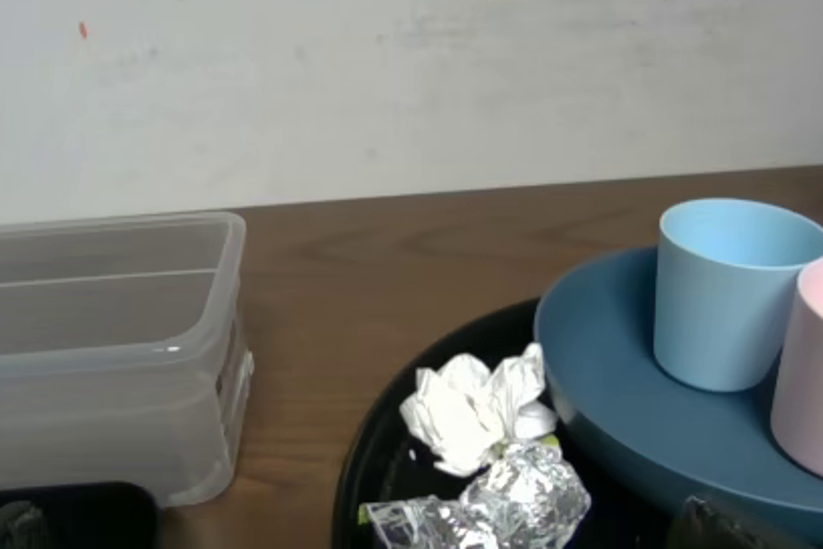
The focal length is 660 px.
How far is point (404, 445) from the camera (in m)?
0.327
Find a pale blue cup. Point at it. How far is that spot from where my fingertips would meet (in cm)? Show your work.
Where the fingertips would meet: pixel (355, 533), depth ≈ 9.5 cm
Pale blue cup: pixel (757, 243), depth ≈ 34.0 cm
Ahead = object depth − fingertip depth = 34.0 − 9.5 = 24.5 cm
Right of the fingertips ≈ 20.8 cm
Down from the fingertips ≈ -6.4 cm
Straight-line distance = √(ahead² + right² + down²) = √(24.5² + 20.8² + (-6.4)²) = 32.8 cm
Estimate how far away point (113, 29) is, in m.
0.529
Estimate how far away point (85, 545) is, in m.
0.278
